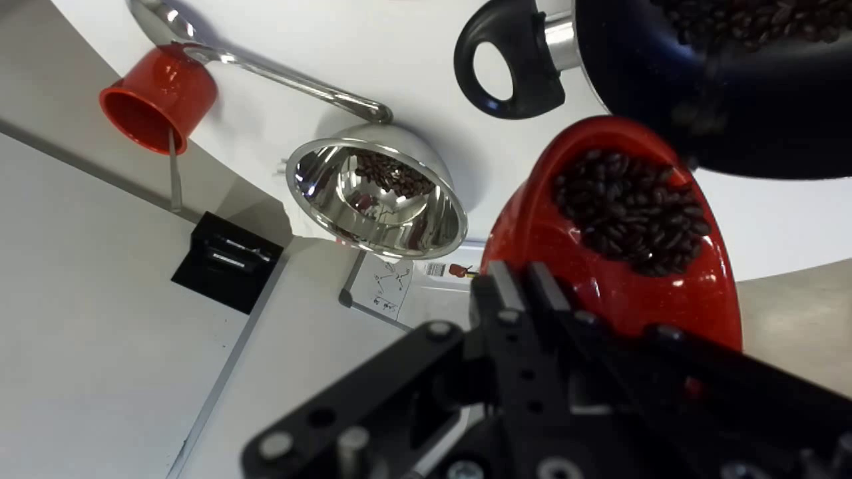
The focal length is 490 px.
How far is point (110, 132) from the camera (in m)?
1.251
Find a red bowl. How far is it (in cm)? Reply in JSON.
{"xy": [687, 300], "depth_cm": 21.7}
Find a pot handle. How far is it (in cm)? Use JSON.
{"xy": [507, 24], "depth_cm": 27.3}
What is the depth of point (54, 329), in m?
1.061
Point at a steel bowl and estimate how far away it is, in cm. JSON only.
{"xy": [401, 227], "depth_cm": 57.2}
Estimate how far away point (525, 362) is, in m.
0.103
